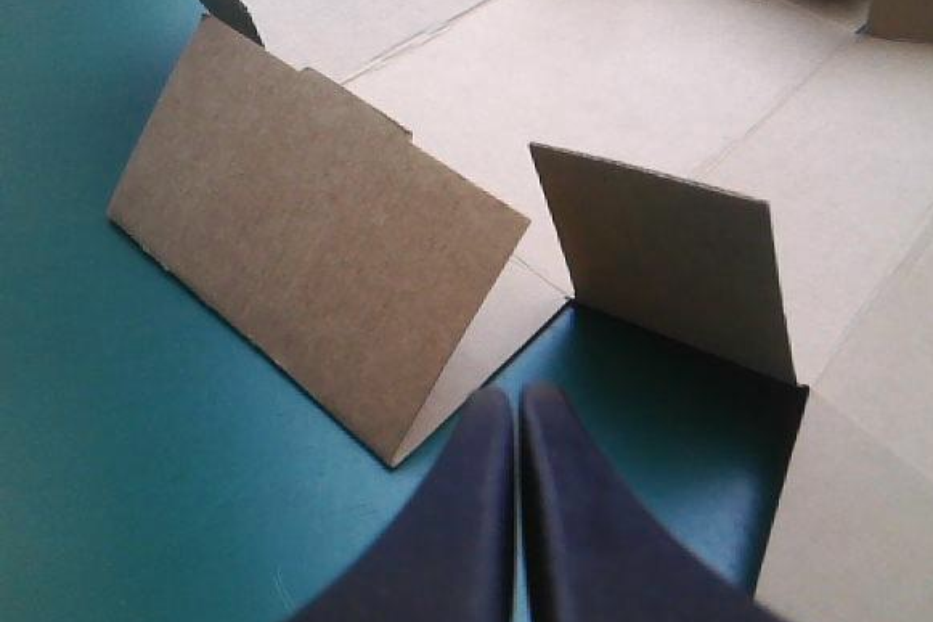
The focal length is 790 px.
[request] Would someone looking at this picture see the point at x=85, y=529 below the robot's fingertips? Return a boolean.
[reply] True.
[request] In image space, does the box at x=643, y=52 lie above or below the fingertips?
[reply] The box at x=643, y=52 appears above the fingertips in the picture.
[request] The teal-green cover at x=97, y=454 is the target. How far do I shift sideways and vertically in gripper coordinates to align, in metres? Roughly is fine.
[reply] To center the teal-green cover at x=97, y=454 on the tool axis, the gripper moves 0.15 m to the left and 0.10 m down.
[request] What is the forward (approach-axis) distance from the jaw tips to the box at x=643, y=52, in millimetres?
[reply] Around 373 mm forward.
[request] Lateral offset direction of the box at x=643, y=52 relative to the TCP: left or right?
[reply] Right, judging by the image.
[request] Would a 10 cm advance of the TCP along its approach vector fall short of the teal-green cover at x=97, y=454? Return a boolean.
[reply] true
